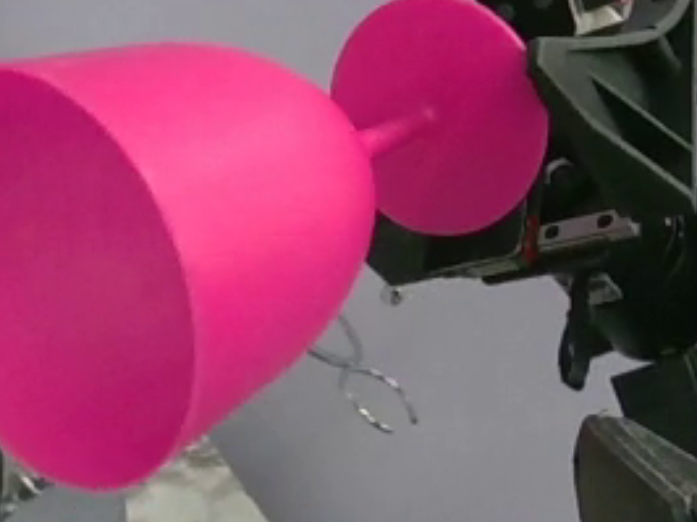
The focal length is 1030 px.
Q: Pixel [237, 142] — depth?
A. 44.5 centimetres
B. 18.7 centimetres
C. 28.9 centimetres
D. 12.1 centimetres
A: B
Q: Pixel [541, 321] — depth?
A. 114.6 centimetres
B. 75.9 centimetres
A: B
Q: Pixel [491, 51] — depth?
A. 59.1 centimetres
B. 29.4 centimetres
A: B
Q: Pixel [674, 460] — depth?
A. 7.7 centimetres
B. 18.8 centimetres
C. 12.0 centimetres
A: C
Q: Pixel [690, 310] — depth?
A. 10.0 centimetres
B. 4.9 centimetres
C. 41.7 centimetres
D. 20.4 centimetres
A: C
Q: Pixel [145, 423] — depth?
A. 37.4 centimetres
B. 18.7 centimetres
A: B
